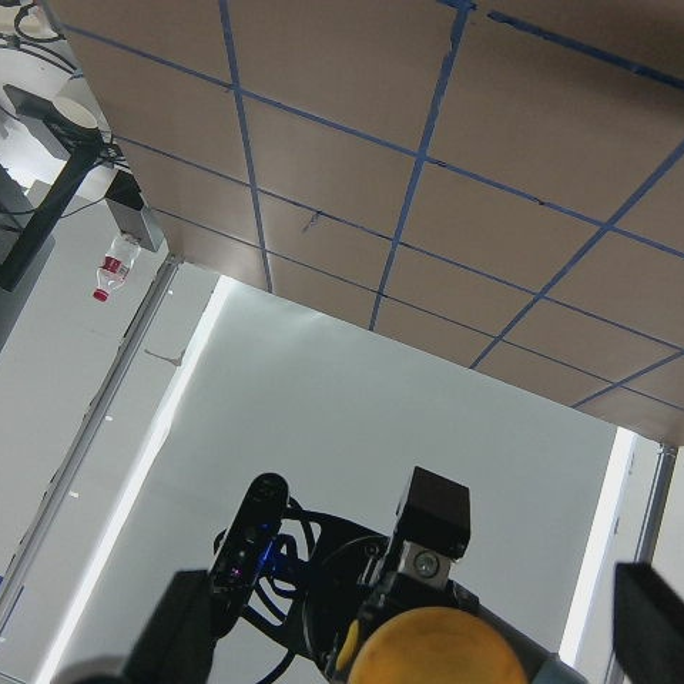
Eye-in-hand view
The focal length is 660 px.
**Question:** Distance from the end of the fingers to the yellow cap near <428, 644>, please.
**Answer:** roughly 15 millimeters

